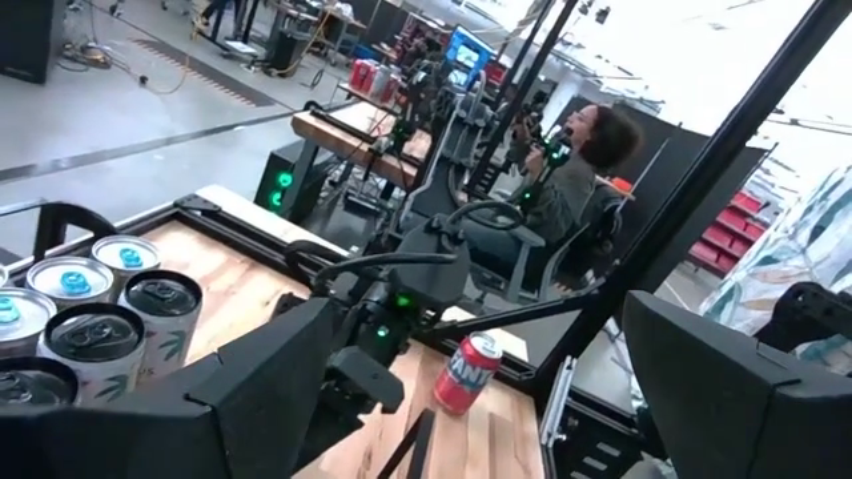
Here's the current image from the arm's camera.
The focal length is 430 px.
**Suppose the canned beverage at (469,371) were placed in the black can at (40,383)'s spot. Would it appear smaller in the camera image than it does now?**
No.

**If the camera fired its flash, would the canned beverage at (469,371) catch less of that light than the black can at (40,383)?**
Yes.

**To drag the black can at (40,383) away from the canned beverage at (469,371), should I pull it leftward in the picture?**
Yes.

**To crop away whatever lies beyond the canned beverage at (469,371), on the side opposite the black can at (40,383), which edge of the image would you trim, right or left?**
Right.

